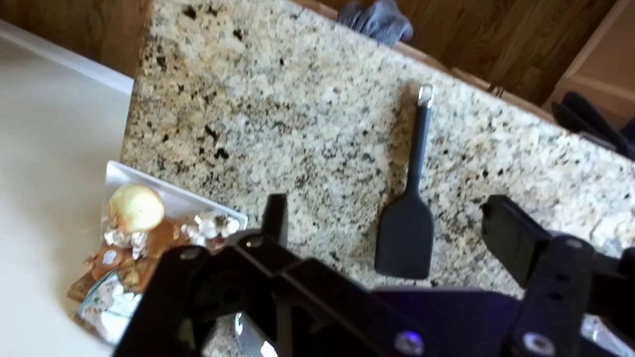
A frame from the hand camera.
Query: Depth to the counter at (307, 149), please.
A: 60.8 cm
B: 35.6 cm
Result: A: 60.8 cm
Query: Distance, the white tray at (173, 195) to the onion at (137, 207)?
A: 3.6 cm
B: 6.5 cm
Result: B: 6.5 cm
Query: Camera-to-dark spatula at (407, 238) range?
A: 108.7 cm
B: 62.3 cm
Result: B: 62.3 cm
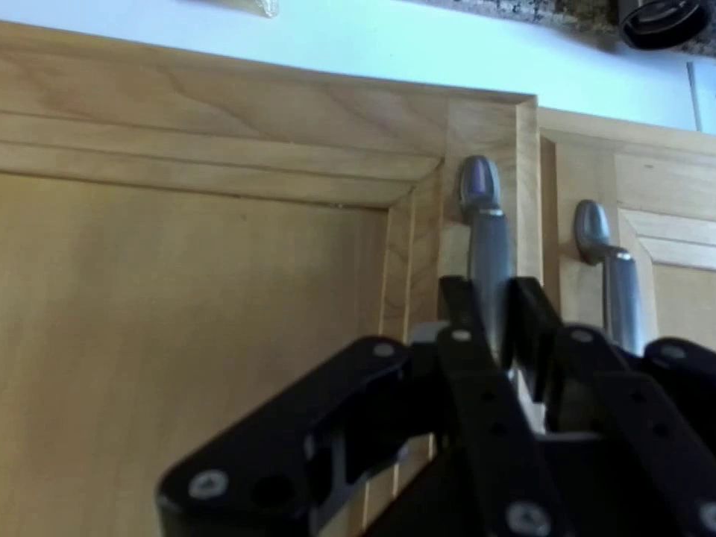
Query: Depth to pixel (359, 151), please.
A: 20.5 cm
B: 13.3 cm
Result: A: 20.5 cm
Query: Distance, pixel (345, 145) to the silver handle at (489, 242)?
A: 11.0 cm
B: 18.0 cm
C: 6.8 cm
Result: C: 6.8 cm
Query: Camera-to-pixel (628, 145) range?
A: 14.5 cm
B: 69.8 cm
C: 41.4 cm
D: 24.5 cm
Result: D: 24.5 cm
